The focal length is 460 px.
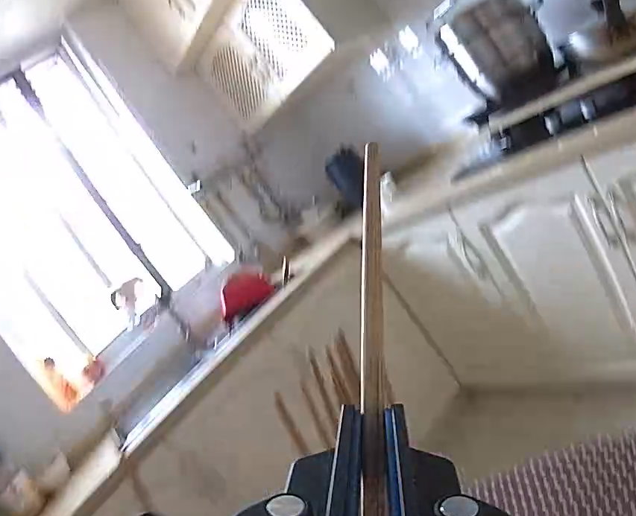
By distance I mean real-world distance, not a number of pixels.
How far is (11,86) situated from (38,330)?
112.5 centimetres

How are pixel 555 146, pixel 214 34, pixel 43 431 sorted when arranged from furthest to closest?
pixel 214 34, pixel 43 431, pixel 555 146

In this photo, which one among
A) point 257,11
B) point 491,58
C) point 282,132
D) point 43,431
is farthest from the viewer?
point 282,132

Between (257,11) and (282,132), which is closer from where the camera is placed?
(257,11)

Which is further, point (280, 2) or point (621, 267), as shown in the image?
point (280, 2)

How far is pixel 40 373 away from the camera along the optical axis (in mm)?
1450

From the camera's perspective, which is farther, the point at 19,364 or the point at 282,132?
the point at 282,132

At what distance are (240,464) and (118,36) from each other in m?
1.91

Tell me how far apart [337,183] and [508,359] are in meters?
0.97

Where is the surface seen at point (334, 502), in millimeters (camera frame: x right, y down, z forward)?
(2, 48, 82)

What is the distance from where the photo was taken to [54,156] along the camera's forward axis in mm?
1727

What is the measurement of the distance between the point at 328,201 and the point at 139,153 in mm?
884

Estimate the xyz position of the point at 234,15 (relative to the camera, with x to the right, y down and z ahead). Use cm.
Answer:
(-35.8, -98.1, 164.5)

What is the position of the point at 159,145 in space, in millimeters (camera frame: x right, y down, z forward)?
(-691, -494, 1870)

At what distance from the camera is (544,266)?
1074 millimetres

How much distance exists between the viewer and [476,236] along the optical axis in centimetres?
117.9

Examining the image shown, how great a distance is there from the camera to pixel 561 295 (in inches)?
42.86

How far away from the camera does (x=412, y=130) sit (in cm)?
187.9

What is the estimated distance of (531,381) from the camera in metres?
1.37

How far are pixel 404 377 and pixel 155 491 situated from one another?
910 mm

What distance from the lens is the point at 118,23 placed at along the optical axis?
1.86 meters

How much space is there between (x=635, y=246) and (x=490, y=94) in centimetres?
56.1

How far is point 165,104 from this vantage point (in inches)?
75.40
